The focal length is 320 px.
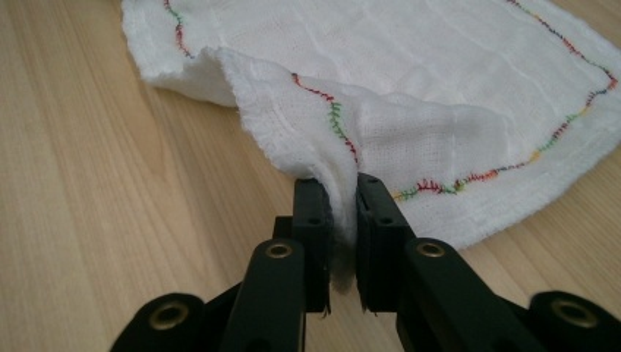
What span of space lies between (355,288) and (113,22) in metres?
0.199

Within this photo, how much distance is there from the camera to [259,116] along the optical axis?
123 mm

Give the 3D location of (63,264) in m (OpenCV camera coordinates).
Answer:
(-0.097, 0.035, 0.124)

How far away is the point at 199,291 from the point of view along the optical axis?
0.125 m

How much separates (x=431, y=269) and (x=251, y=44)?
0.544 feet

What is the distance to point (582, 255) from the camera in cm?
14.8

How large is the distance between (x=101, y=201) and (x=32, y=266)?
0.033 meters

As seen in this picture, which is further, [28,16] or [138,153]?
[28,16]

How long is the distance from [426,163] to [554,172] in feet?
0.235

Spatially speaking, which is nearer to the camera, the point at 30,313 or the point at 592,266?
the point at 30,313

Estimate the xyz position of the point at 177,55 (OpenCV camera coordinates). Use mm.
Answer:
(-73, -67, 176)

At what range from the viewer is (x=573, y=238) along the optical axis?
0.151 m

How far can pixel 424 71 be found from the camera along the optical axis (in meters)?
0.188

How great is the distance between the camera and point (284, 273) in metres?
0.062

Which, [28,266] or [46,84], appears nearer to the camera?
[28,266]

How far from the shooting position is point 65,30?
0.180 metres

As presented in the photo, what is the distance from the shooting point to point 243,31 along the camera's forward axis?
0.190 meters

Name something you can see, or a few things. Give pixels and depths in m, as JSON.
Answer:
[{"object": "cloth", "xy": [340, 192], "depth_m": 0.098}]
